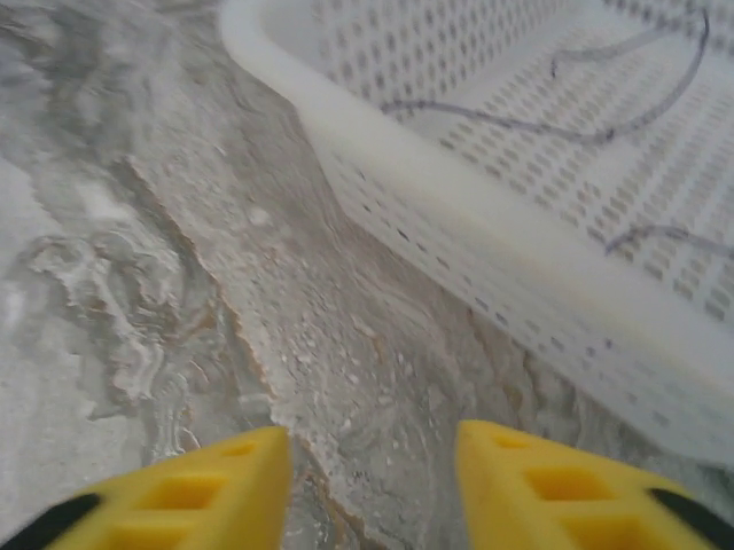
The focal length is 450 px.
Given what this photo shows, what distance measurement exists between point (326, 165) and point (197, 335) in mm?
92

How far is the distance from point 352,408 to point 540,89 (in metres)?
0.238

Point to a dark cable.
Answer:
[649,117]

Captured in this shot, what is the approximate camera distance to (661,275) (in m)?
0.219

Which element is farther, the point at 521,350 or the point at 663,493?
the point at 521,350

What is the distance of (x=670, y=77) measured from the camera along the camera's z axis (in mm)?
307

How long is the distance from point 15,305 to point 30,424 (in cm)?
5.8

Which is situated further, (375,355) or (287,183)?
(287,183)

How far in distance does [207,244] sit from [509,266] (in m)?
0.161

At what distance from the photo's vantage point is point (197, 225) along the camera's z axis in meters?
0.227

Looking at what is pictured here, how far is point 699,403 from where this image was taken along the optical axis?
0.125 metres

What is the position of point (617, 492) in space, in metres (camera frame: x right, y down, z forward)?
(0.035, 0.031, 0.063)

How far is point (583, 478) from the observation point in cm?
7.0

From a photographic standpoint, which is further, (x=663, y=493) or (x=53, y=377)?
(x=53, y=377)

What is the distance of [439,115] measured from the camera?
26.3 cm

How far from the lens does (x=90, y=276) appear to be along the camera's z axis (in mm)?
207

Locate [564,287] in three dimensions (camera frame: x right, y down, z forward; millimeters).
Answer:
(44, 3, 99)

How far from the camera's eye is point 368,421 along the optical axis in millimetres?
181
